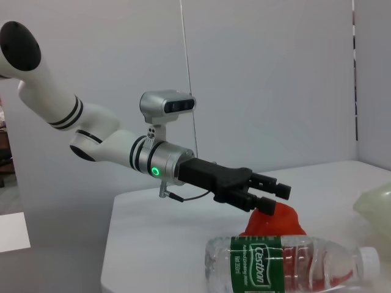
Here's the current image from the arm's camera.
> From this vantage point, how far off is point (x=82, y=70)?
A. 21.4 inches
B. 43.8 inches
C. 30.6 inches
C
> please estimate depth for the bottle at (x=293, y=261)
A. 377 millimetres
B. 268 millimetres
A
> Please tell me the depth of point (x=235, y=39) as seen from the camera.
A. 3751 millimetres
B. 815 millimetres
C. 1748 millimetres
B
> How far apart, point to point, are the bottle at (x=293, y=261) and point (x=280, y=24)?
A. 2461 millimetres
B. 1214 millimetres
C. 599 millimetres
C
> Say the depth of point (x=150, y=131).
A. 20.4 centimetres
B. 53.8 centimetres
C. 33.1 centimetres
B
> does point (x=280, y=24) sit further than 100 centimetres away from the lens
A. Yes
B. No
B
